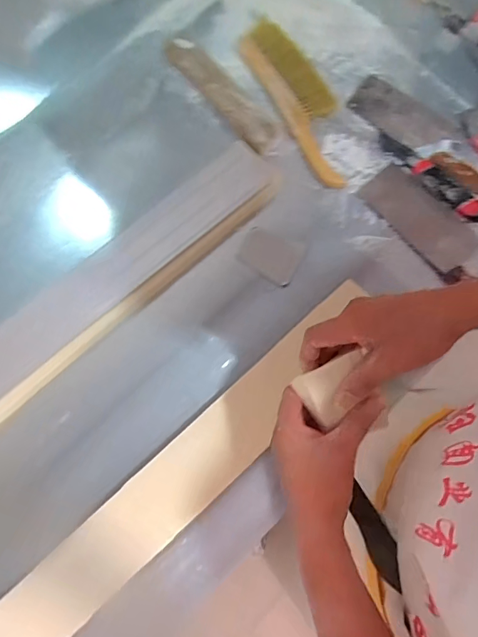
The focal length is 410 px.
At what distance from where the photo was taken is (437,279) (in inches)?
26.97

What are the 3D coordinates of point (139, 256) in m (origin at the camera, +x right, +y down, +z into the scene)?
(-0.172, -0.107, 0.708)

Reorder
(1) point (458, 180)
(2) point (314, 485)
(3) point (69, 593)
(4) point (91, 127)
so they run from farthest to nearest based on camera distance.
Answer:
(4) point (91, 127) > (1) point (458, 180) > (3) point (69, 593) > (2) point (314, 485)

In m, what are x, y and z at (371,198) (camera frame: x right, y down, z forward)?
(0.232, -0.210, 0.717)

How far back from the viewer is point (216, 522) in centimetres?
63.1

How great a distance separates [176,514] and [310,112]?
0.696 metres

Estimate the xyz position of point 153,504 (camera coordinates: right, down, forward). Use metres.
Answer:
(-0.123, 0.269, 0.590)

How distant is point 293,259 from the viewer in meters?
0.689

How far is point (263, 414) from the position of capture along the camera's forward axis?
625 mm

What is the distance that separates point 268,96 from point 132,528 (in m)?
0.736

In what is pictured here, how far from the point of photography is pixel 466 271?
2.248ft

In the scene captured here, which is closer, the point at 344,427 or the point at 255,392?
the point at 344,427

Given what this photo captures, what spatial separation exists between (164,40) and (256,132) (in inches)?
10.12

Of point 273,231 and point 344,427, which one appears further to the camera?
point 273,231

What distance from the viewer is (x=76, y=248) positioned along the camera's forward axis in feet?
2.431

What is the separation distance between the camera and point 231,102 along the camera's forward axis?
719 millimetres

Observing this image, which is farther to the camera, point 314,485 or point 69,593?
point 69,593

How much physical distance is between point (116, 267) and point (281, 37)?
0.489 meters

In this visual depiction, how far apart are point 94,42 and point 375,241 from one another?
25.37 inches

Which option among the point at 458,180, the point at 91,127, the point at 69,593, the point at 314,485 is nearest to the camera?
the point at 314,485

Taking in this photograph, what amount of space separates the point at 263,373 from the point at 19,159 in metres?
0.599

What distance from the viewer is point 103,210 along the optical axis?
29.27 inches

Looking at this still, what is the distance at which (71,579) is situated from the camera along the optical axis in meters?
0.577
